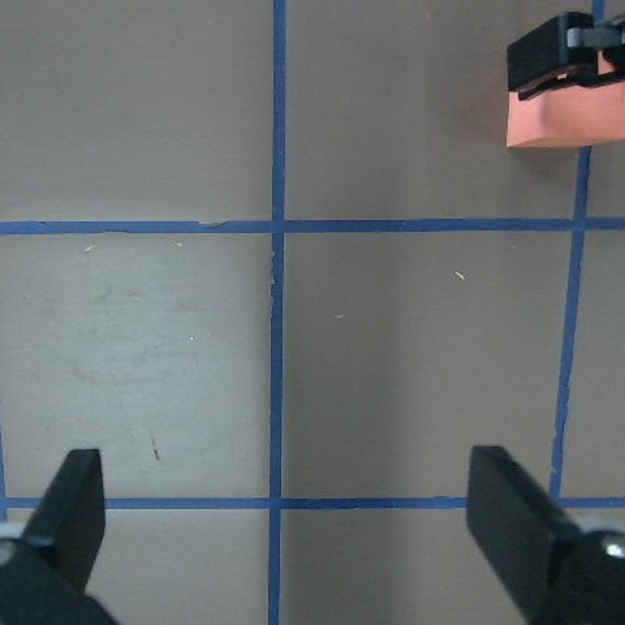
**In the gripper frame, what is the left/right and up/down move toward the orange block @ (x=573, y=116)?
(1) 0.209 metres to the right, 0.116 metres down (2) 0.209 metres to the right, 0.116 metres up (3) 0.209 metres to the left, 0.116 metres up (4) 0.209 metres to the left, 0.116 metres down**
(2) 0.209 metres to the right, 0.116 metres up

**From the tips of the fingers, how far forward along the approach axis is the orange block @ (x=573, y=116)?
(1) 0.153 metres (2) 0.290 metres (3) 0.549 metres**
(2) 0.290 metres

